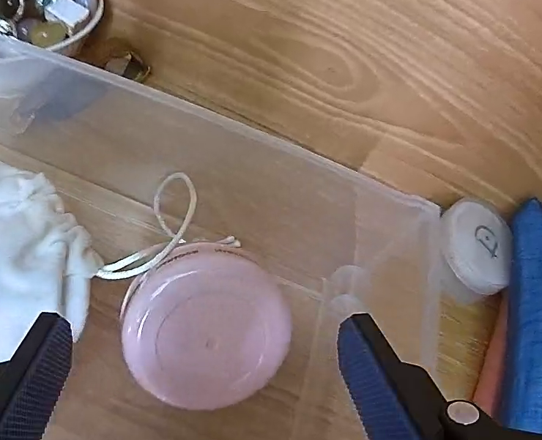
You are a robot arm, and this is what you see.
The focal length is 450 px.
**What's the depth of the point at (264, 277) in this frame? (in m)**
0.156 m

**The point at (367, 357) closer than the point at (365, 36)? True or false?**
True

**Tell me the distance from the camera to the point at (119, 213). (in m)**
0.217 m

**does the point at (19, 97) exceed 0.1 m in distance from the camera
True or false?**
True

